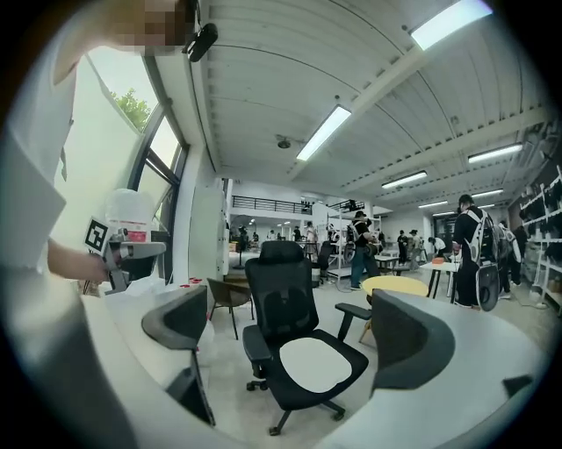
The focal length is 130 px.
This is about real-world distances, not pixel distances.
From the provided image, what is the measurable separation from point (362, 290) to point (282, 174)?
137.34 inches

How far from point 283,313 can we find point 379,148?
309.6 centimetres

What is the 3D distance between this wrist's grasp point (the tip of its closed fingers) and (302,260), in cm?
96.0

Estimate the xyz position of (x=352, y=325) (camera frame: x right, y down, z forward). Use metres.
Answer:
(0.898, 1.272, 1.385)

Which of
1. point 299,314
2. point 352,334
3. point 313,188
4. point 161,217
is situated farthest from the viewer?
point 313,188

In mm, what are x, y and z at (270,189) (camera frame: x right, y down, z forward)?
(-456, -1319, 4511)

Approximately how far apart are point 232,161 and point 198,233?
2078 mm

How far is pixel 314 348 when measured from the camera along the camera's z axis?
2.042ft

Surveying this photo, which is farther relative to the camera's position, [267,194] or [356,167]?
[267,194]

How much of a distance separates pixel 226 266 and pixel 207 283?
111.5 centimetres

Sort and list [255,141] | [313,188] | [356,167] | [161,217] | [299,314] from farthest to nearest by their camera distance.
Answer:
[313,188] > [356,167] > [255,141] > [161,217] > [299,314]

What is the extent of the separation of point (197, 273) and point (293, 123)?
2747 mm

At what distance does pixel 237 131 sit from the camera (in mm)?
1981

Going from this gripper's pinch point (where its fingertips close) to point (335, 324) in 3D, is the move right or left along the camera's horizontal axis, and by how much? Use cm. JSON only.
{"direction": "right", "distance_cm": 69.6}

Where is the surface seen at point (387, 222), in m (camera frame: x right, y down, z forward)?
(4.017, -0.214, 4.371)

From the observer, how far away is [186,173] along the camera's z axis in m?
1.766

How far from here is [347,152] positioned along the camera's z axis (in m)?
2.356

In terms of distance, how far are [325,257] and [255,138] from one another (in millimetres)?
3110

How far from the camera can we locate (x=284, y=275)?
0.937m

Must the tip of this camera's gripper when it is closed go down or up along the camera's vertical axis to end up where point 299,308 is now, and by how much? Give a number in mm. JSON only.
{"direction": "down", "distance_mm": 515}

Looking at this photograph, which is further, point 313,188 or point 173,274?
point 313,188

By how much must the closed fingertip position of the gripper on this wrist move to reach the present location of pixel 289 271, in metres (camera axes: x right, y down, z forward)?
(0.053, 0.272, 0.858)

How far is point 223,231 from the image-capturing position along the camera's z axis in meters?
2.396

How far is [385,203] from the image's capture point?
4.129m

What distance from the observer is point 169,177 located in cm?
147.4

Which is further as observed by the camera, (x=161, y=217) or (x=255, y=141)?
(x=255, y=141)

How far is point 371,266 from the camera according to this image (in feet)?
4.930
